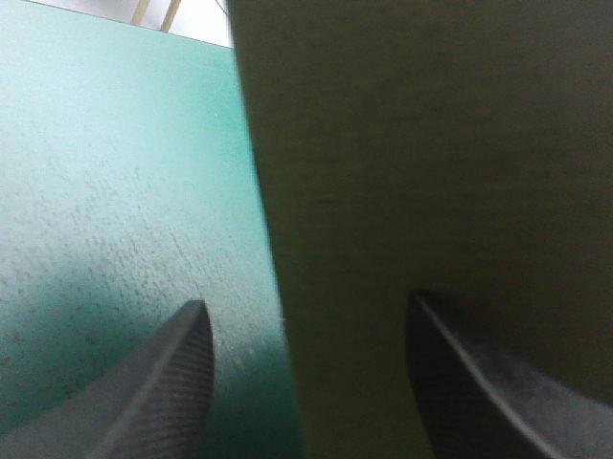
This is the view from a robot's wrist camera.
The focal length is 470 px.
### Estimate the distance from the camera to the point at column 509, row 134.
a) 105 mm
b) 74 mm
a) 105 mm

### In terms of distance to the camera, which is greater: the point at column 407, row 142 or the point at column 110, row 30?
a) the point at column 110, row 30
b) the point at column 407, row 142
a) the point at column 110, row 30

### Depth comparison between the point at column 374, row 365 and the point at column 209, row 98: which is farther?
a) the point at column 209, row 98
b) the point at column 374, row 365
a) the point at column 209, row 98

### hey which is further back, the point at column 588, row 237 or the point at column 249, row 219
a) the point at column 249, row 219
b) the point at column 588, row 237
a) the point at column 249, row 219

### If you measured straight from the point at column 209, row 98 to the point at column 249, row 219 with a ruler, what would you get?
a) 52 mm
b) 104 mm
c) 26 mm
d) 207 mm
d) 207 mm

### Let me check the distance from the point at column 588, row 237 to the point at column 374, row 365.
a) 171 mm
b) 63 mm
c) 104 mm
b) 63 mm

